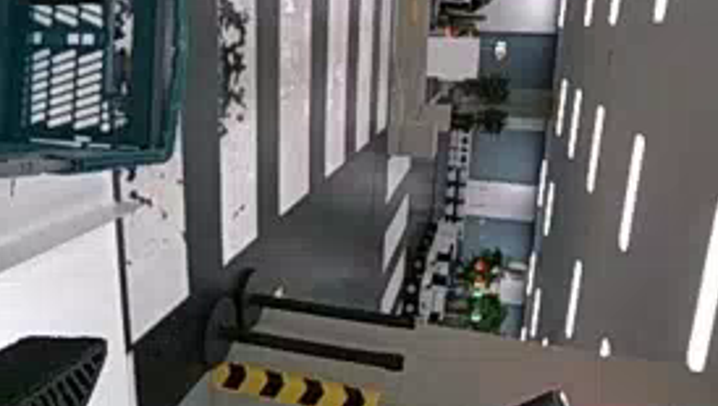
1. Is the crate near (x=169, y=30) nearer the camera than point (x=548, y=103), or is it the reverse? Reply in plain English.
Measured from the camera, the closer of the crate near (x=169, y=30) and point (x=548, y=103) is the crate near (x=169, y=30).
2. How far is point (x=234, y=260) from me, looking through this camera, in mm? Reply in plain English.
From where the picture was taken, point (x=234, y=260) is about 2816 millimeters away.
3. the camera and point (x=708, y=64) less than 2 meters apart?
nope
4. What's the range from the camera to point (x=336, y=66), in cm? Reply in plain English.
Point (x=336, y=66) sits 425.2 centimeters from the camera.
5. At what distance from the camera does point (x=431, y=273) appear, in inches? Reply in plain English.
In this image, the depth of point (x=431, y=273) is roughly 404.9 inches.
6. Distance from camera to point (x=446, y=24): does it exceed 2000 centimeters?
nope
